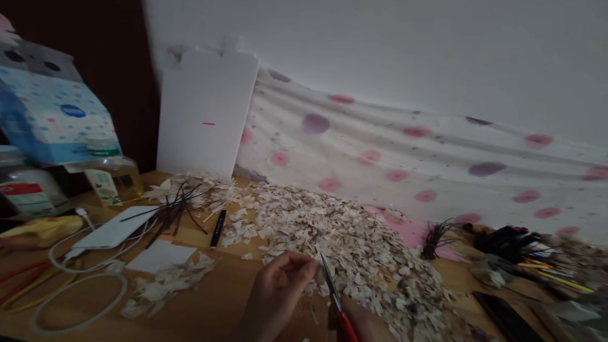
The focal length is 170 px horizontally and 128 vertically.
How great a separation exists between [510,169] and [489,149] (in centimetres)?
14.9

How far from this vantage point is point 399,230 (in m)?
0.633

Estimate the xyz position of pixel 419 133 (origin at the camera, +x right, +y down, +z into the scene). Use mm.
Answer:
(367, -158, 547)

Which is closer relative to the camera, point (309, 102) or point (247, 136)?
point (309, 102)

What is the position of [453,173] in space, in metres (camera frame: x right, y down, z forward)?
(0.547, 0.011, 0.621)

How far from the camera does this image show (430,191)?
0.669 meters

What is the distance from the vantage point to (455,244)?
24.30 inches

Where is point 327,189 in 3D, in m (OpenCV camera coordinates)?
(0.102, 0.108, 0.720)

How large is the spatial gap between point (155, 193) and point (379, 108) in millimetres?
736

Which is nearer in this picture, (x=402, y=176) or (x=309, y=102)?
(x=309, y=102)

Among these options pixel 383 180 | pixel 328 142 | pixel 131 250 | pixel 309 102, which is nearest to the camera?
pixel 131 250

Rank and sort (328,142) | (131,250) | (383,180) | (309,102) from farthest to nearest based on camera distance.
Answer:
(383,180) > (328,142) > (309,102) > (131,250)

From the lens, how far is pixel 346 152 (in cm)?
61.7

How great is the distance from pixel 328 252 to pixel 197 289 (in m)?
0.282

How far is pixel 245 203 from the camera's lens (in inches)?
21.74

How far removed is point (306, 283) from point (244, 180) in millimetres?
610

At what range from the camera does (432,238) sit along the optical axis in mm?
592

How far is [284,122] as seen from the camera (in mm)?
579

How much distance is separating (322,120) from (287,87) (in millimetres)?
162

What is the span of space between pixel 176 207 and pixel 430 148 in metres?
0.819

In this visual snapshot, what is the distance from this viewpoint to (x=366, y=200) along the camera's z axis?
0.726 m

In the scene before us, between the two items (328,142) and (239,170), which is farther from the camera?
(239,170)

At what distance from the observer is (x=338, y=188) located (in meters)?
0.713
